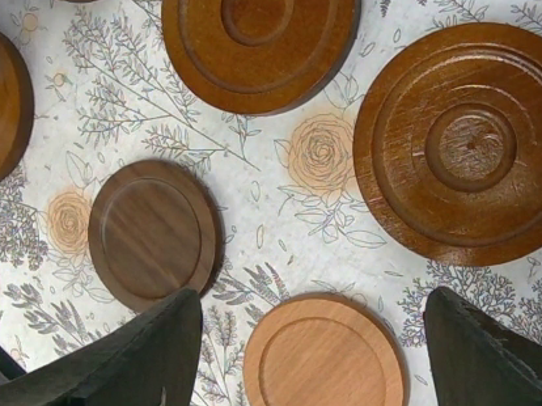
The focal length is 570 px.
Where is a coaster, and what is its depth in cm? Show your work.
Pixel: (478, 135)
Endpoints: (477, 24), (477, 265)
Span in the image = 265 - 24 = 241 px
Real span ≈ 10.8 cm
Distance = focal length * real span / span in the image = 570 * 10.8 / 241 = 25.5 cm
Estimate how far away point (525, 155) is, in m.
0.249
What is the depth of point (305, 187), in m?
0.296
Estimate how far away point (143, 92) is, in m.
0.326
